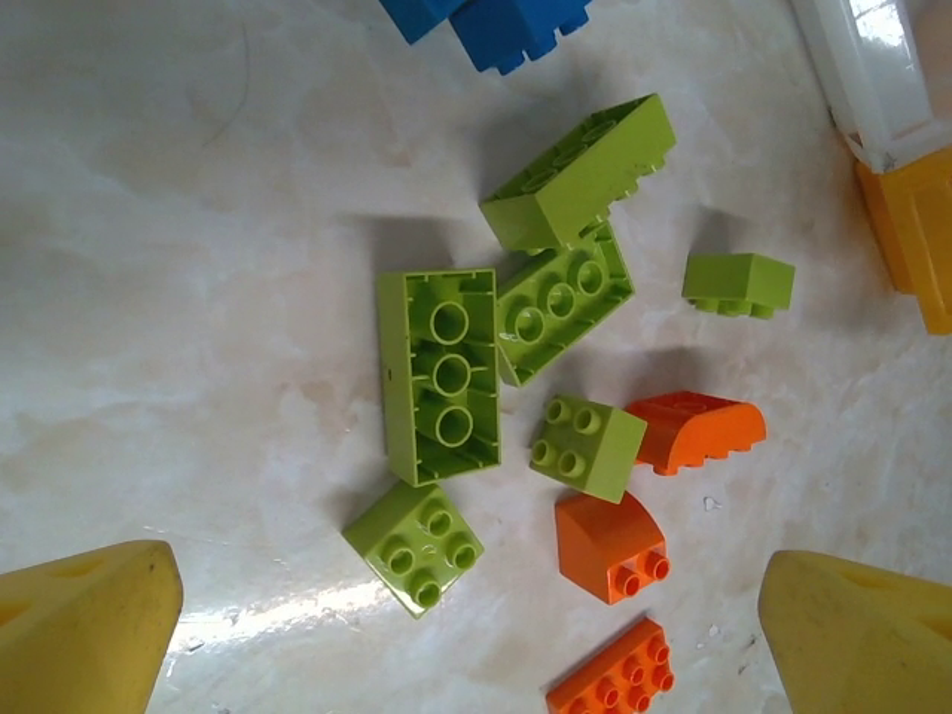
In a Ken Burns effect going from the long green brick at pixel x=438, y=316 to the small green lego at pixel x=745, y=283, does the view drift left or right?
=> right
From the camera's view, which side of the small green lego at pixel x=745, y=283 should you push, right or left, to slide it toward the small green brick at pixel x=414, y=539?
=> right
